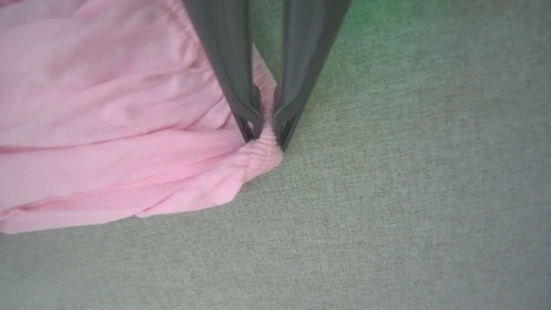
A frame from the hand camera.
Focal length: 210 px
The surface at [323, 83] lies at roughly 9.7 cm from the camera.
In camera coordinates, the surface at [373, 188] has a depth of 11.0 cm.
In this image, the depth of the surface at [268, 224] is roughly 11.9 cm.
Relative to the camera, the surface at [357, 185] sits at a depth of 11.0 cm.
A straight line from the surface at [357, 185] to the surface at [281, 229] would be 4.8 cm long.
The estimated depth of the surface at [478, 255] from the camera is 11.7 cm.
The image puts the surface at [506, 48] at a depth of 8.8 cm.
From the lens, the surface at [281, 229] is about 11.9 cm away.
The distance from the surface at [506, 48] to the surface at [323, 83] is 8.3 cm.
